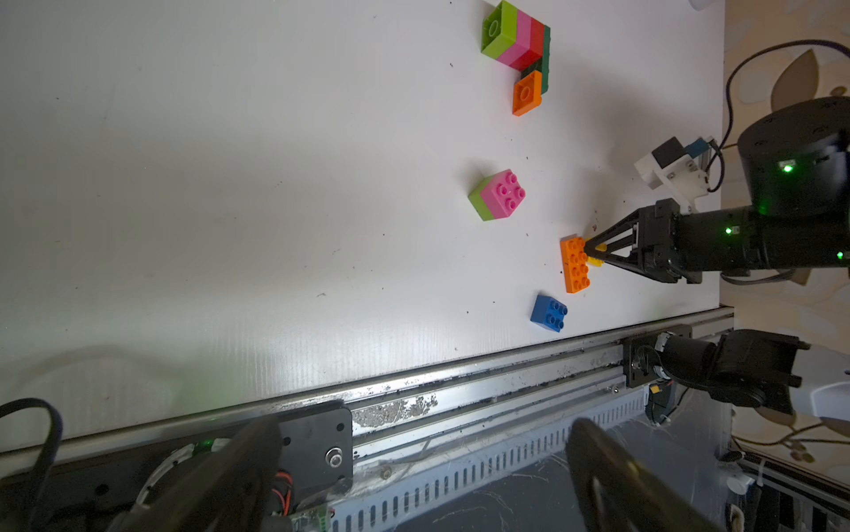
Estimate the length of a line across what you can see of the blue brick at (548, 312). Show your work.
True size: about 3.8 cm
Opposite edges: (533, 308), (564, 317)
Size in the image = sqrt((564 - 533)^2 + (317 - 308)^2) = 32 px
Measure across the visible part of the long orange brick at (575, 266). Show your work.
True size: about 6.8 cm
Opposite edges: (572, 235), (579, 291)
Size in the image = sqrt((579 - 572)^2 + (291 - 235)^2) = 56 px
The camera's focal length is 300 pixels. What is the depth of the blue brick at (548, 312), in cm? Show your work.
Depth = focal length * true size / size in the image = 300 * 3.8 / 32 = 35.6 cm
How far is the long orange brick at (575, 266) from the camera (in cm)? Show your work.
Depth = focal length * true size / size in the image = 300 * 6.8 / 56 = 36.4 cm
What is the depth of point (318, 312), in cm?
24.2
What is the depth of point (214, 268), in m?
0.209
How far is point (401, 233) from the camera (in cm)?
27.3
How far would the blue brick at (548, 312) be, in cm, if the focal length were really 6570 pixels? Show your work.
Depth = focal length * true size / size in the image = 6570 * 3.8 / 32 = 780.2 cm
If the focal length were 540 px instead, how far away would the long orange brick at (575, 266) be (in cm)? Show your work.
Depth = focal length * true size / size in the image = 540 * 6.8 / 56 = 65.6 cm
